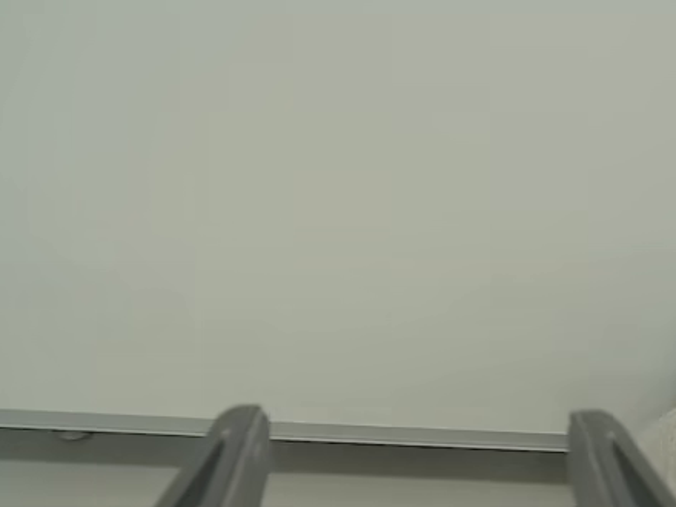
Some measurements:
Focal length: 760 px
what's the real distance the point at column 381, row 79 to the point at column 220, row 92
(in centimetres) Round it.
10 centimetres.

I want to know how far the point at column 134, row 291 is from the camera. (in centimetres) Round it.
58 centimetres.

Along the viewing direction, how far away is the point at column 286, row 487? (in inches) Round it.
26 inches.

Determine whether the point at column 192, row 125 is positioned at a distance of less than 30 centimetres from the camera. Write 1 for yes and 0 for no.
0

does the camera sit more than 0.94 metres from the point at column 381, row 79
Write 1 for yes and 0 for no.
0

